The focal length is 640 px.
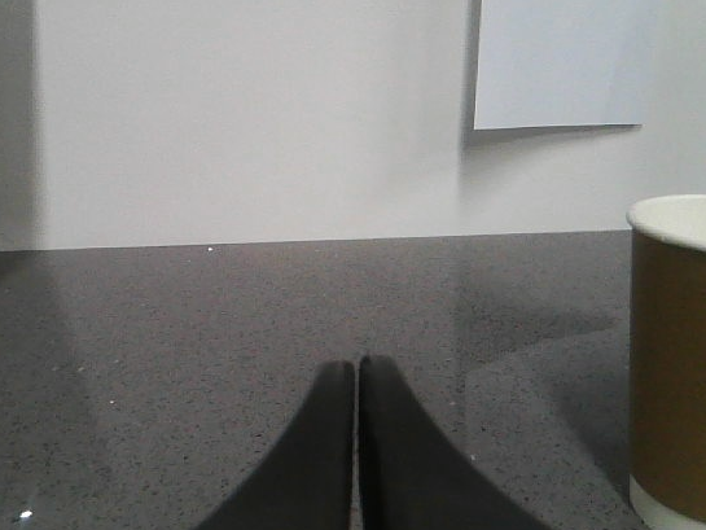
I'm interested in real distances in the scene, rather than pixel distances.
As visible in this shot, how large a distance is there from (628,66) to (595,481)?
0.477 m

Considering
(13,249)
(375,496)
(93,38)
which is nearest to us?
(375,496)

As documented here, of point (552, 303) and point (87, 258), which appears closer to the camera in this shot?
point (552, 303)

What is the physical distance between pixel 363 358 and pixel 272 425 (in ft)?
0.256

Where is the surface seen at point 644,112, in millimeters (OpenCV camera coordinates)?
(296, -155, 649)

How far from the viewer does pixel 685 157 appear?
665mm

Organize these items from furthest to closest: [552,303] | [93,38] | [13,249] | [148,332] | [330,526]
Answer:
[13,249] → [93,38] → [552,303] → [148,332] → [330,526]

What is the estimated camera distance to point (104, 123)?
0.623 meters

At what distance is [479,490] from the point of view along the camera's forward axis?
0.076 meters

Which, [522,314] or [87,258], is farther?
[87,258]

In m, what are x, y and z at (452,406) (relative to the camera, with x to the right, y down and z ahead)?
(0.055, 0.077, 0.356)

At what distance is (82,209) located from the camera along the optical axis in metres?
0.650

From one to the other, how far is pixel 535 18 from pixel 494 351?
0.333 metres

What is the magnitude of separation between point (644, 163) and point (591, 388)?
379 mm

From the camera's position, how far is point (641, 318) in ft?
0.848

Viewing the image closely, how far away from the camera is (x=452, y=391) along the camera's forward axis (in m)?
0.370

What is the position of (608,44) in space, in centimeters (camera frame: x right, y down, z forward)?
(24.8, -21.4, 61.7)

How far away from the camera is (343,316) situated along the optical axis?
475 mm

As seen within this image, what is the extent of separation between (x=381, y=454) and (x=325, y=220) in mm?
586

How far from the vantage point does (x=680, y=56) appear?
63.3cm

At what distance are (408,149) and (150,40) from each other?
10.58 inches

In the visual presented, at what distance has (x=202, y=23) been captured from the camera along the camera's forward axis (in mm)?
599

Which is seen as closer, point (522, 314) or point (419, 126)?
point (522, 314)
